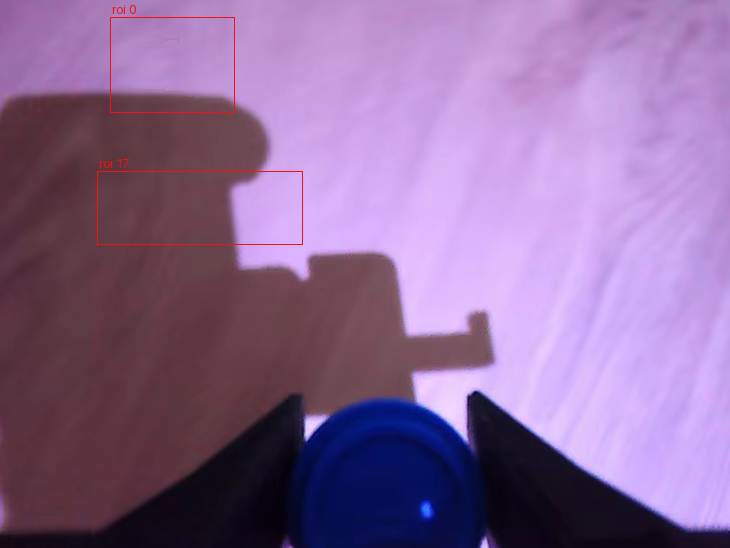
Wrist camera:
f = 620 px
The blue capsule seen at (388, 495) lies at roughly 3.9 inches from the camera.
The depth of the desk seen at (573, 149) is 9.3 inches.
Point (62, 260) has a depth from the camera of 8.2 inches.
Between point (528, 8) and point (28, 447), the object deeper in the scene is point (528, 8).
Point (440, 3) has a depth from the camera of 9.3 inches.
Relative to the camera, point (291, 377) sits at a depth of 8.4 inches.
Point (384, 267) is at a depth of 8.8 inches.
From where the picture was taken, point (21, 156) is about 8.3 inches away.
